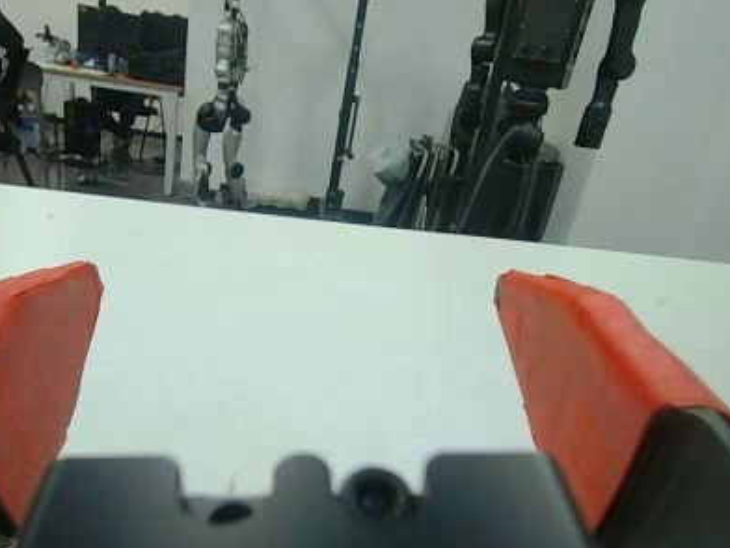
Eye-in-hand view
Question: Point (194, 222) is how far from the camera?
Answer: ~23.0 in.

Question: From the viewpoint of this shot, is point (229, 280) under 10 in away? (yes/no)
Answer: No.

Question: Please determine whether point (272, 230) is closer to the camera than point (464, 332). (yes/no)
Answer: No.

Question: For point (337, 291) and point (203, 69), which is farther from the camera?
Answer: Point (203, 69).

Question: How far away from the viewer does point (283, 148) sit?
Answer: ~146.3 in.

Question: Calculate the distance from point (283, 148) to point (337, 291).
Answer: ~133.5 in.

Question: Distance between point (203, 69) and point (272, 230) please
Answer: ~121.7 in.

